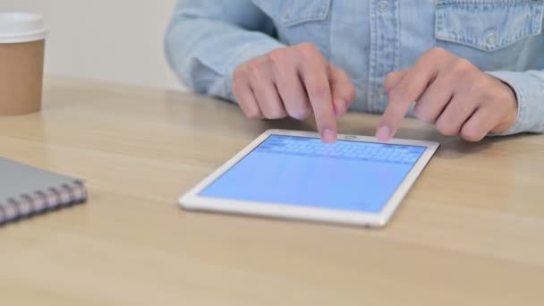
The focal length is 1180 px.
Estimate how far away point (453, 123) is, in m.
1.109
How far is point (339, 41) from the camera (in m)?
1.356
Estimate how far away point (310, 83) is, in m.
1.130
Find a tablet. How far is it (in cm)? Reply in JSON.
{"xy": [315, 178], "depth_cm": 101.3}
